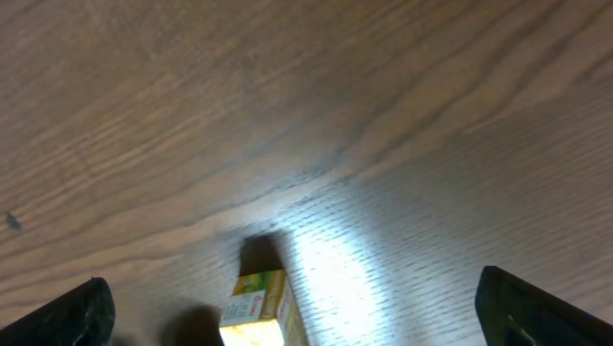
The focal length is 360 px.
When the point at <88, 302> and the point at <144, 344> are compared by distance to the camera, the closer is the point at <88, 302>.
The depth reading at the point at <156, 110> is 23.7 centimeters.
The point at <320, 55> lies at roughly 22.1 centimeters from the camera.
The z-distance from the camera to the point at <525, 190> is 24.0 centimeters.
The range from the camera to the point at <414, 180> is 24.2 centimeters.
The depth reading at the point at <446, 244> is 25.5 centimeters.
